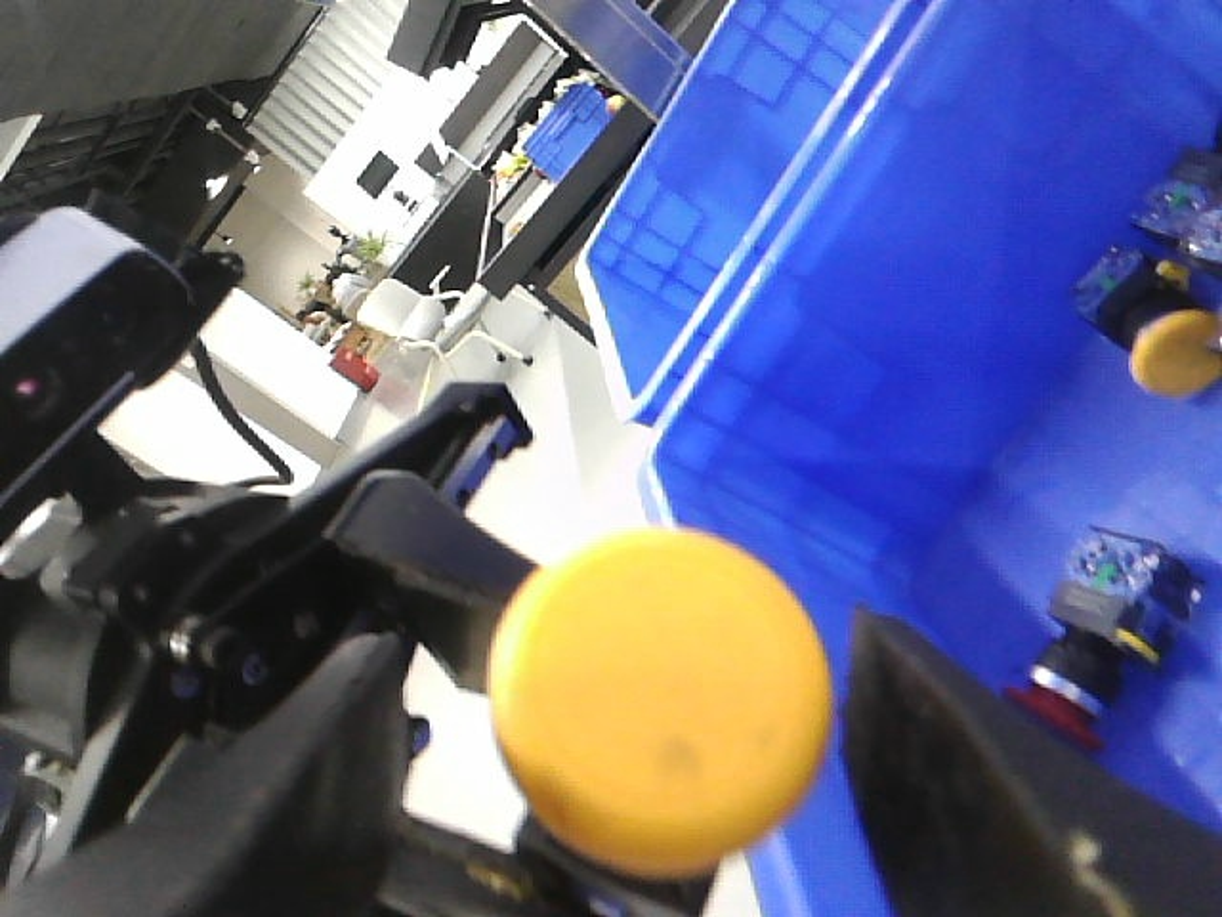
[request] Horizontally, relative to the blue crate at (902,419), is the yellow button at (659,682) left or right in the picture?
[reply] left
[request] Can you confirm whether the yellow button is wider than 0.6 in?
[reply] yes
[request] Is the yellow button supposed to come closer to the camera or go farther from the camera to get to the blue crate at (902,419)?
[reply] farther
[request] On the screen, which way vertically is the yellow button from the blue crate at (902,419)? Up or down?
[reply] down
